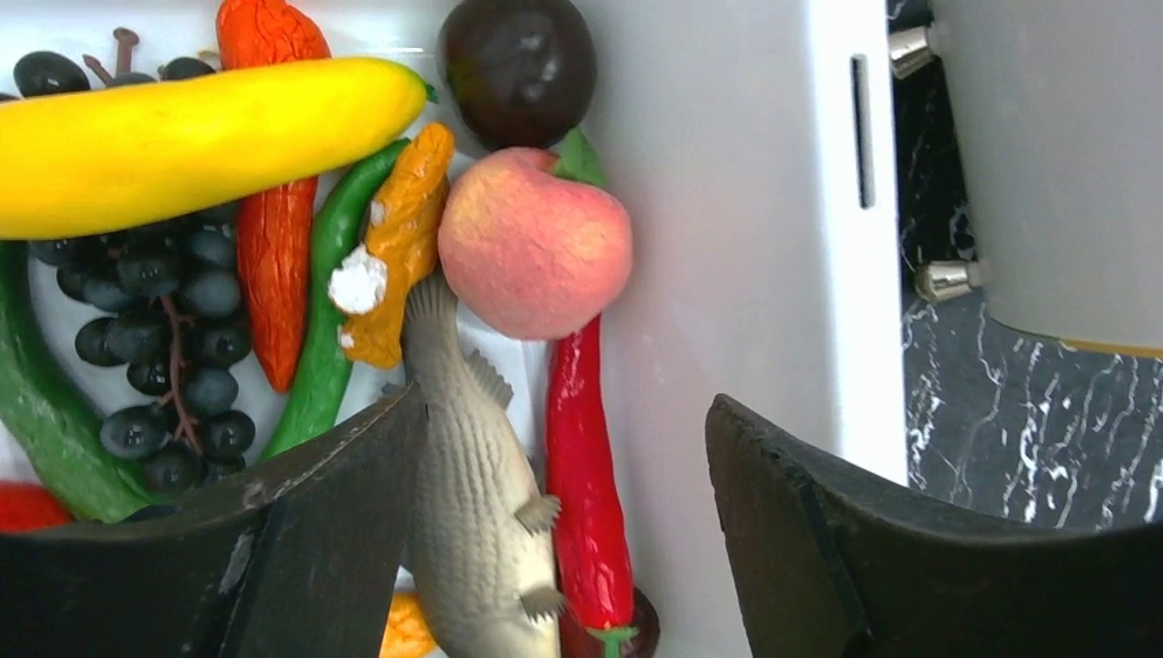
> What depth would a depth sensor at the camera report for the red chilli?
25.5 centimetres
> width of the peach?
6.9 centimetres
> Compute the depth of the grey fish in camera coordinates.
23.6 centimetres
